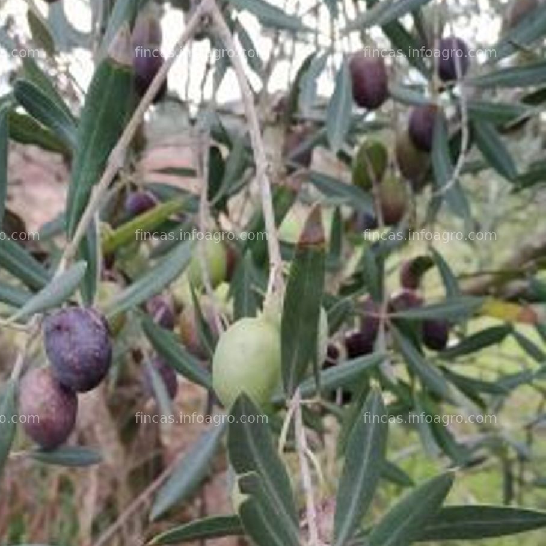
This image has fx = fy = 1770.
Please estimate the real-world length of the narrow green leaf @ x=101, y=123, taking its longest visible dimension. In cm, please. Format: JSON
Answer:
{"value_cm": 5.6}
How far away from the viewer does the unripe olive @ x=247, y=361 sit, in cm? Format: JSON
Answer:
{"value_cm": 42.4}
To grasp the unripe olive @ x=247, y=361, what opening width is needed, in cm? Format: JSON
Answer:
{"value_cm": 1.6}
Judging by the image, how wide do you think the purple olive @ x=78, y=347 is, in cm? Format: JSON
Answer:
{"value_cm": 1.6}
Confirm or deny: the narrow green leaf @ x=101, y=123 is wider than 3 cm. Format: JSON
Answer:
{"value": false}
